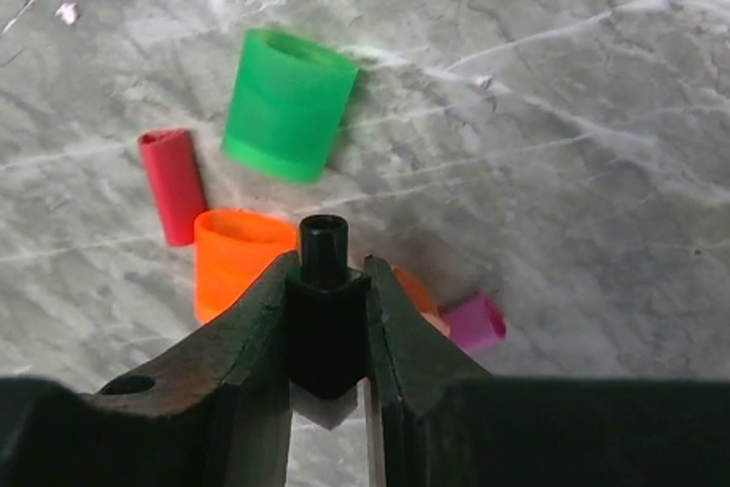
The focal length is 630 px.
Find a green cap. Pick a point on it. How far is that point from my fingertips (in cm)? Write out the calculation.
Where the fingertips would meet: at (329, 270), depth ≈ 14.9 cm
Green cap: at (293, 85), depth ≈ 13.9 cm
Ahead = object depth - fingertip depth = 13.9 - 14.9 = -1.0 cm
Right of the fingertips ≈ -0.8 cm
Down from the fingertips ≈ -4.2 cm
Total distance = √(ahead² + right² + down²) = √((-1.0)² + (-0.8)² + (-4.2)²) = 4.4 cm
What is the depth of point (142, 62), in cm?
16.0
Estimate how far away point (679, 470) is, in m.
0.031
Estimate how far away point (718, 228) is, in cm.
14.8
